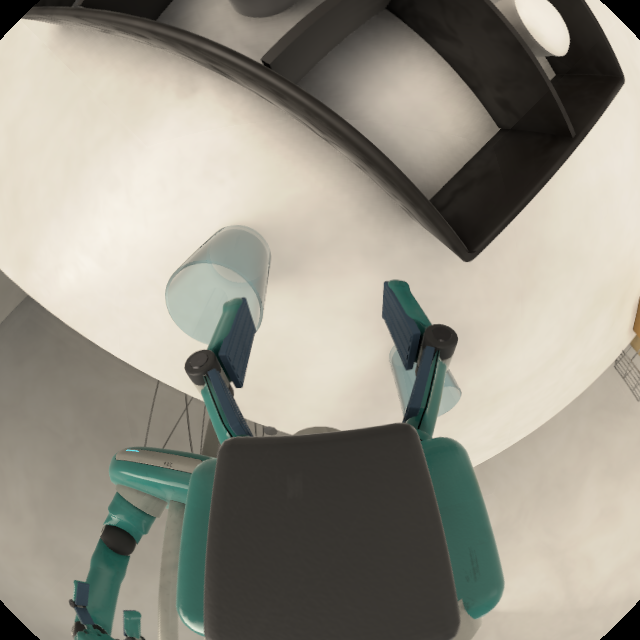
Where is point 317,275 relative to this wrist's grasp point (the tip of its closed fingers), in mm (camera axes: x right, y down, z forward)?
(-1, -44, 129)

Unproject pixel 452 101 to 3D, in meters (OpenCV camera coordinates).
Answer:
(0.123, -0.202, 0.153)

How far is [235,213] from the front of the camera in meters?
0.218

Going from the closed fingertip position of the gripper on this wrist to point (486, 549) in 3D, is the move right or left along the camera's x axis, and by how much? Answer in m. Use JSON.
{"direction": "right", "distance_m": 0.034}

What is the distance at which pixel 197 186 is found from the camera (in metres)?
0.197

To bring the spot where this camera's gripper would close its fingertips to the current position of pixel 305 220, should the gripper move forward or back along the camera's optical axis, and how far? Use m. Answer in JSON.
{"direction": "forward", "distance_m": 0.092}

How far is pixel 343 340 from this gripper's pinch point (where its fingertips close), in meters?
0.192

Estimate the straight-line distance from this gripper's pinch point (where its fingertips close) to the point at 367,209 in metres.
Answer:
0.142

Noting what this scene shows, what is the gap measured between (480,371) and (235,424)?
1.491 ft

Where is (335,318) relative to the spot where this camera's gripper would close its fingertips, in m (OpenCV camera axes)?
(0.020, 0.001, 0.165)

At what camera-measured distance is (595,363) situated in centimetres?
47.5

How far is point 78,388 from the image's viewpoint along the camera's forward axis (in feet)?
3.467

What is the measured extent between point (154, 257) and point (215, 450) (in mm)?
789

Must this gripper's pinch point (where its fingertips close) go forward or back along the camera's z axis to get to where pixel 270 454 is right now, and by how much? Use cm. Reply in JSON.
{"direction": "back", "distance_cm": 10.4}

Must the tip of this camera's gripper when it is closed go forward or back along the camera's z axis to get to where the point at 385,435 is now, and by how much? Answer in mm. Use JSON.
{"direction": "back", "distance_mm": 103}

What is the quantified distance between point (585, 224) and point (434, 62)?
12.77 inches

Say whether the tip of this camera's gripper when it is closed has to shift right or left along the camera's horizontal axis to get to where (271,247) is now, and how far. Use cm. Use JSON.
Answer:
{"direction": "left", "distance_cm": 4.6}

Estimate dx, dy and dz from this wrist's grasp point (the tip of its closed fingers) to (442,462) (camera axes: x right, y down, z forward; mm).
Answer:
(28, 34, -90)

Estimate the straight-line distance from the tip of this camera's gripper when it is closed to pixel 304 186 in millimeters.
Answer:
137

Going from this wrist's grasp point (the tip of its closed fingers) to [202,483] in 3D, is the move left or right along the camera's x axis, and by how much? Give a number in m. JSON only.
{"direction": "left", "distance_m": 0.026}
